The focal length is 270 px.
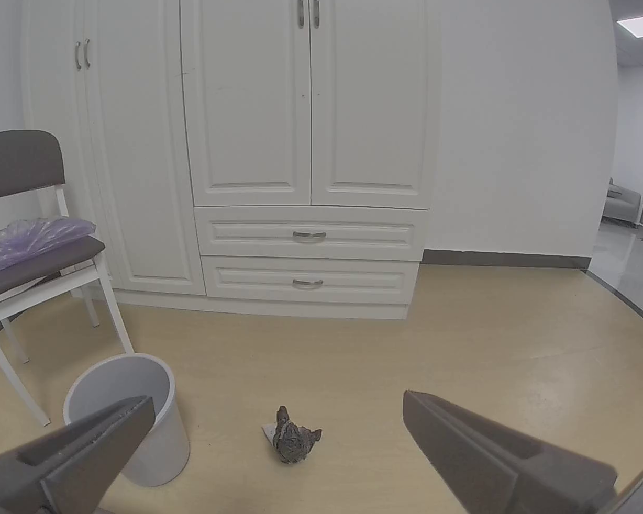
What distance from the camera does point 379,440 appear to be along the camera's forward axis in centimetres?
59.4

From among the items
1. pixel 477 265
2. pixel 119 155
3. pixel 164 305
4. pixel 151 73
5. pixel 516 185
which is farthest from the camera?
pixel 477 265

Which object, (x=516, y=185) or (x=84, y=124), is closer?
(x=84, y=124)

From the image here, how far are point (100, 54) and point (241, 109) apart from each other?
0.578 m

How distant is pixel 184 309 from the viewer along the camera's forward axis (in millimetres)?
1038

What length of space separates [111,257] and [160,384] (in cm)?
73.4

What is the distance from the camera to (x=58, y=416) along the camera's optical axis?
0.470 meters

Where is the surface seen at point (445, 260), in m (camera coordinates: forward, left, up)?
(1.579, -0.742, -0.020)

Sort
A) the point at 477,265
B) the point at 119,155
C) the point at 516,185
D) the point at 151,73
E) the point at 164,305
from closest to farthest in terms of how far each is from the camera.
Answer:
the point at 151,73 → the point at 119,155 → the point at 164,305 → the point at 516,185 → the point at 477,265

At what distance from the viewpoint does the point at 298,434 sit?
0.465 m

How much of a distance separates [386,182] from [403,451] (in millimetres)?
751

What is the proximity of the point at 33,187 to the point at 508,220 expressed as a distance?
7.307 feet

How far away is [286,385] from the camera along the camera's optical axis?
2.430 feet

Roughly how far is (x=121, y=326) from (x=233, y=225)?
1.596 ft

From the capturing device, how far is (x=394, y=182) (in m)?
0.851

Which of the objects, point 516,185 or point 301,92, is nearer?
point 301,92

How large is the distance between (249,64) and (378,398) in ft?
3.398

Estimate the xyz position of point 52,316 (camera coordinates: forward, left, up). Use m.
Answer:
(0.854, 1.225, -0.274)

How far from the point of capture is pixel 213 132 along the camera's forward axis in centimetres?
76.2

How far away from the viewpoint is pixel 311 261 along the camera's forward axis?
951mm

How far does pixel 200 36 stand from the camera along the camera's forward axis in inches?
24.99

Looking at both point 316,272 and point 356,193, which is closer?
point 356,193

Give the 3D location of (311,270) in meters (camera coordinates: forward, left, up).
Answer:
(0.964, 0.035, -0.049)
